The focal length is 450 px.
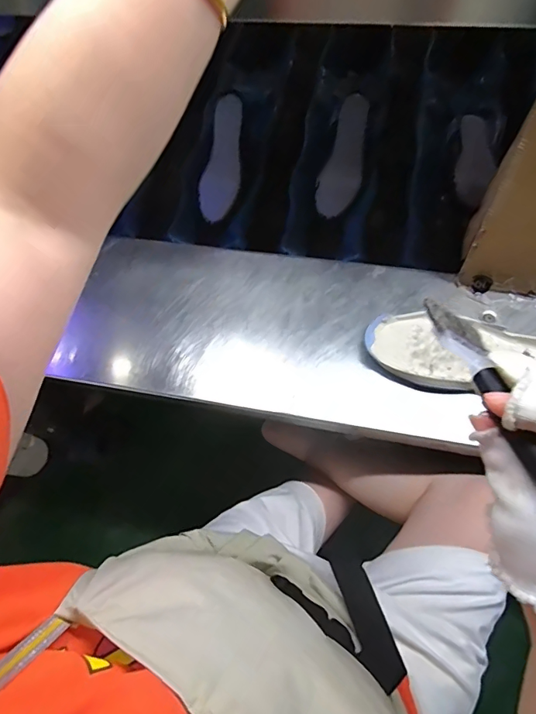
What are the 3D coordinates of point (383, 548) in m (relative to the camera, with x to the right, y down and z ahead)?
(0.157, 0.261, 0.613)

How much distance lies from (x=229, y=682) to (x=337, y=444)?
58.3 centimetres

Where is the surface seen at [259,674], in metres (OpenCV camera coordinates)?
(-0.004, 0.150, 0.213)

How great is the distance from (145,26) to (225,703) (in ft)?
1.006

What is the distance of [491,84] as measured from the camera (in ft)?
2.629

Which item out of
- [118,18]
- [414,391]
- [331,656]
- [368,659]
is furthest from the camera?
[414,391]

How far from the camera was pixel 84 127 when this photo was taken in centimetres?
21.5

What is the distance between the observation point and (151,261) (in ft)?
2.302

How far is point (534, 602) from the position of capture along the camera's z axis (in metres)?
0.209

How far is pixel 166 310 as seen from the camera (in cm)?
66.3

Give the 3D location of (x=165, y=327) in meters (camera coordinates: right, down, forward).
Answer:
(-0.149, -0.043, 0.653)

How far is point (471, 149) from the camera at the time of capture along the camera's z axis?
69.8 centimetres

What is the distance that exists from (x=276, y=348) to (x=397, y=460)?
272mm

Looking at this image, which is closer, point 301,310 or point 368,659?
point 368,659

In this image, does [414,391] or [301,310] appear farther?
[301,310]

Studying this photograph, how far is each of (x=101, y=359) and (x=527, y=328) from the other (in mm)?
594

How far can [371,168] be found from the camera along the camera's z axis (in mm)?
762

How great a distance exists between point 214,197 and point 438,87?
46.6 centimetres

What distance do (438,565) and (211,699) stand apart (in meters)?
0.415

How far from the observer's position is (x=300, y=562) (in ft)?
1.552

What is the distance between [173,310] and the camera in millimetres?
662

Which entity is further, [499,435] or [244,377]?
[244,377]

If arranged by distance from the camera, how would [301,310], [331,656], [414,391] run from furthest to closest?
[301,310] > [414,391] > [331,656]
